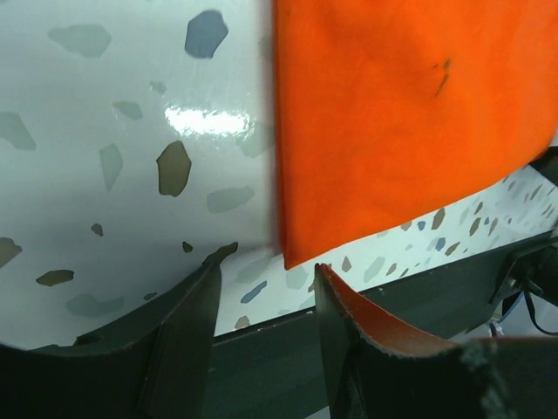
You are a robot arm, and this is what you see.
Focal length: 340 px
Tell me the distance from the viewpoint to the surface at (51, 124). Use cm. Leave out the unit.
9.3

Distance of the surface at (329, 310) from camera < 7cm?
no

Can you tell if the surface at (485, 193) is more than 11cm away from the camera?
yes

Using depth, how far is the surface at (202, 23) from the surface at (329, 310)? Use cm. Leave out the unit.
9.5

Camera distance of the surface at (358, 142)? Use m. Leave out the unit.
0.144

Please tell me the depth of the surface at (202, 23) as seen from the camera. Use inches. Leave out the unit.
4.0

